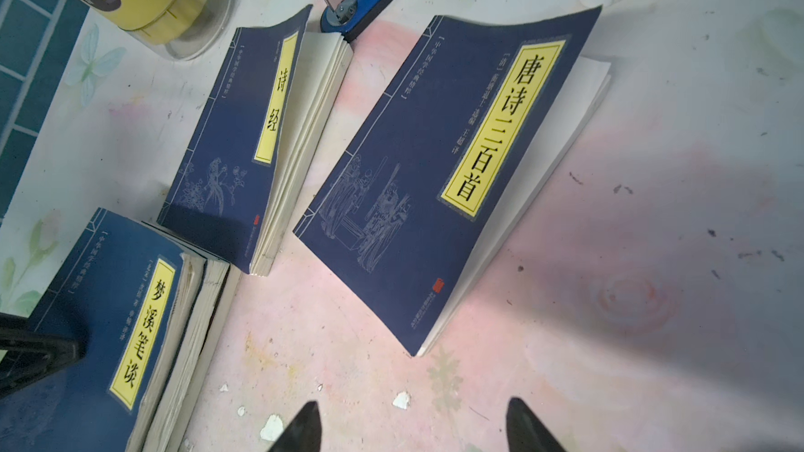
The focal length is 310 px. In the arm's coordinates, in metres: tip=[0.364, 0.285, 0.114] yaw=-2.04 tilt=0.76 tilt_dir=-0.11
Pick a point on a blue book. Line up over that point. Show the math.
Blue book: pixel (51, 442)
Going straight down, the gripper lands at: (455, 361)
Error right in the image ≈ -0.279 m
Error up in the image ≈ -0.057 m
Image right, in the arm's axes = (cos(yaw), sin(yaw)) = (cos(-2.04), sin(-2.04)) = (-0.452, -0.892)
Image up, in the arm's axes = (-sin(yaw), cos(yaw)) = (0.892, -0.452)
Move = error right × image right + error up × image up = -0.279 × (-0.452, -0.892) + (-0.057) × (0.892, -0.452) = (0.075, 0.275) m
New position = tip + move = (0.364, 0.285) + (0.075, 0.275) = (0.439, 0.560) m
Length of the move = √(0.075² + 0.275²) = 0.285 m
Lined up already (within 0.02 m)? 0.285 ≥ 0.02, so no
